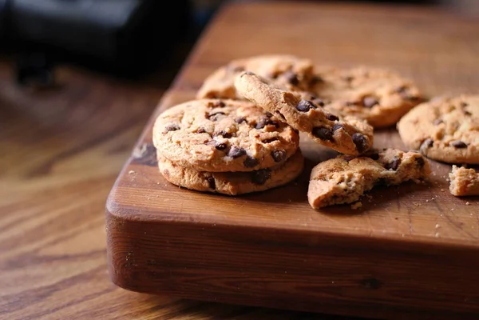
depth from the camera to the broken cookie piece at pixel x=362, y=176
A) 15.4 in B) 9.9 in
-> A) 15.4 in
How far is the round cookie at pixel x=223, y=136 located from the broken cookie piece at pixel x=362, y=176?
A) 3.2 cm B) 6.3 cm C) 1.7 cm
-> B) 6.3 cm
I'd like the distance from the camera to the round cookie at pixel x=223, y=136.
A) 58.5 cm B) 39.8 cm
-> B) 39.8 cm
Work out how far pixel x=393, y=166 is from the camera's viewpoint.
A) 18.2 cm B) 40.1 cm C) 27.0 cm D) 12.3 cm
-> B) 40.1 cm
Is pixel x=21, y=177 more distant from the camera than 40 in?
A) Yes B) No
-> B) No
